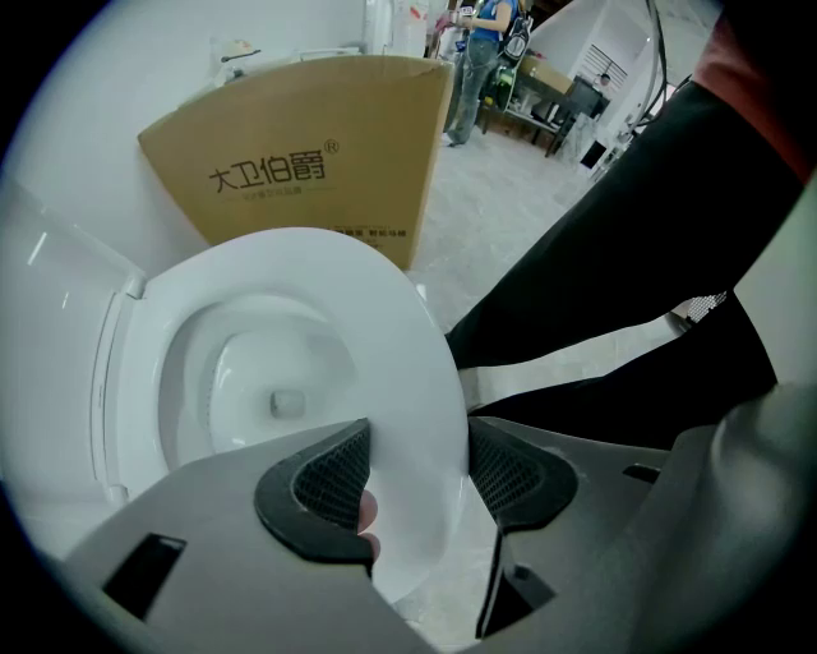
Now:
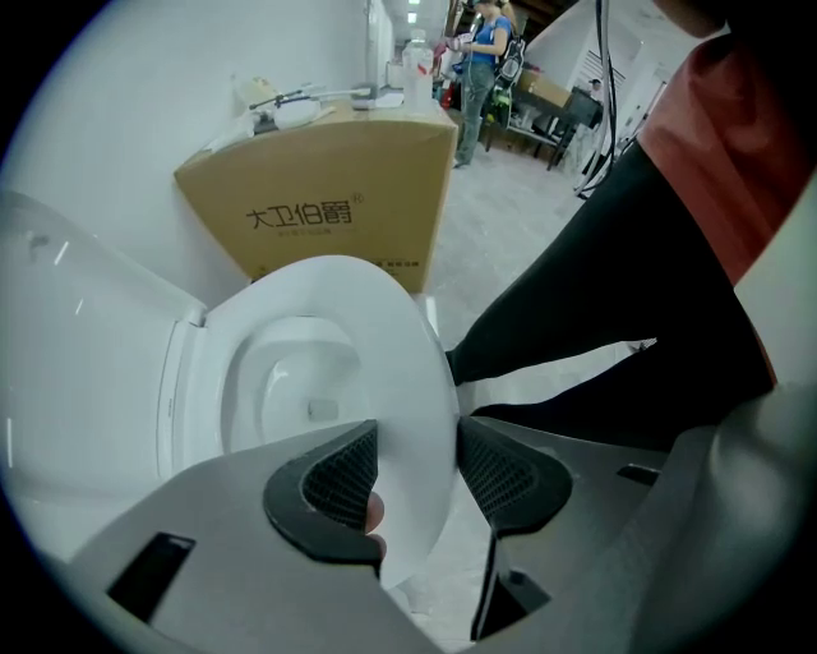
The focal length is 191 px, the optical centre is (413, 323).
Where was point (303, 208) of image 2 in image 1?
[269, 163]
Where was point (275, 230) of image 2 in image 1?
[239, 193]
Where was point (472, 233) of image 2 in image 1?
[467, 210]
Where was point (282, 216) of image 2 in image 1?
[247, 174]
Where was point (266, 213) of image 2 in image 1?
[229, 173]
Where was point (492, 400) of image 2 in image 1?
[493, 393]
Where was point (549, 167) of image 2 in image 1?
[547, 155]
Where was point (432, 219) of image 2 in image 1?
[422, 174]
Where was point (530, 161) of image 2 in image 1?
[528, 147]
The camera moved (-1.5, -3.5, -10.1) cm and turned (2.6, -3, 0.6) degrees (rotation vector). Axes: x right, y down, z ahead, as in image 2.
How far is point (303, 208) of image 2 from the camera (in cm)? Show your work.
In image 1: (269, 163)
Lens distortion: too large to triangulate
Depth by eye ≈ 42.8 cm
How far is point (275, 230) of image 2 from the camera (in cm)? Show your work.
In image 1: (239, 193)
Lens distortion: too large to triangulate
Depth by eye ≈ 47.8 cm
